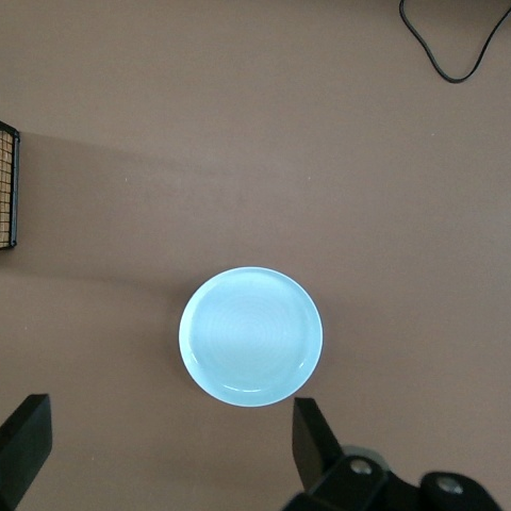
What is the depth value of the plate (centimeters)? Reply in plain English.
Answer:
From where the picture was taken, the plate is about 54.6 cm away.
How wide is the plate from the gripper's point of view (centimeters)? Reply in plain English.
Answer:
The plate is approximately 18.4 cm in width.
